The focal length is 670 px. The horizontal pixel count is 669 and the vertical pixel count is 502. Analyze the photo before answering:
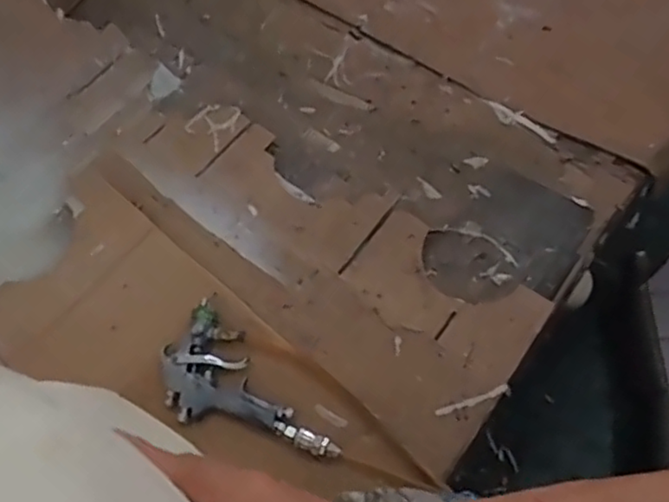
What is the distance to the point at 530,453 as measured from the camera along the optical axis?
143.2 cm

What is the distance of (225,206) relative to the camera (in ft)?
2.91

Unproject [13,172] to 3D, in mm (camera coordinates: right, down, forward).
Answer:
(-443, -108, 932)

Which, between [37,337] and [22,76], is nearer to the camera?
[37,337]

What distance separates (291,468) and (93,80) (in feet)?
2.08

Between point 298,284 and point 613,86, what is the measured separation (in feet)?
1.75

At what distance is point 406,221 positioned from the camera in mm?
853

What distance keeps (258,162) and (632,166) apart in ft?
1.67

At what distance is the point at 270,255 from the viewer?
2.807 ft

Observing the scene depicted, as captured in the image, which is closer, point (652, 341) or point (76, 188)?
point (76, 188)

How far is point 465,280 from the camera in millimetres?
831

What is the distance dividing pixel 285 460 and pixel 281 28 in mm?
657

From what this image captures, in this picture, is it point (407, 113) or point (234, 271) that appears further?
point (407, 113)

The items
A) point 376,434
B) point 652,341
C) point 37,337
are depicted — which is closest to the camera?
point 376,434

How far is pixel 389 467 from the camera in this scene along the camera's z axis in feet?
2.38

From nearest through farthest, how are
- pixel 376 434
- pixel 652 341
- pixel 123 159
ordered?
pixel 376 434, pixel 123 159, pixel 652 341

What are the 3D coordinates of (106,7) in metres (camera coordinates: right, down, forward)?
(-0.391, -0.419, 1.160)

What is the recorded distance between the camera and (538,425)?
1.44m

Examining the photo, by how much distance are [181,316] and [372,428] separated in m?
0.27

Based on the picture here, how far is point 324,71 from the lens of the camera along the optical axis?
1.02 m

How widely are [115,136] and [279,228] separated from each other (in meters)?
0.27

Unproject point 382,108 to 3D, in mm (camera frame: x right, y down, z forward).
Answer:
(69, -207, 981)

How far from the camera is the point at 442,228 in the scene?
2.878 feet
